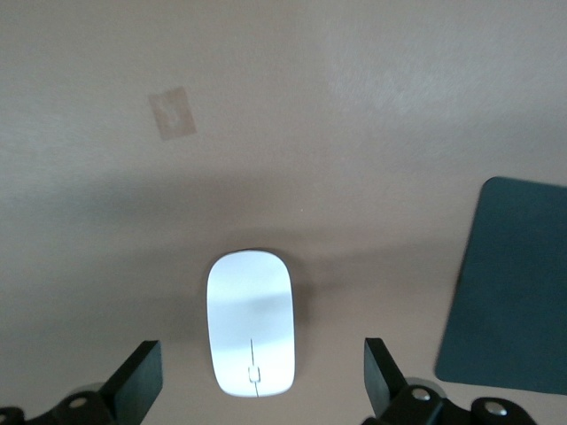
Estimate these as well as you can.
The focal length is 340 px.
How far from the tips of my gripper is the mouse at <250, 323> in cm? Round it.
7cm.
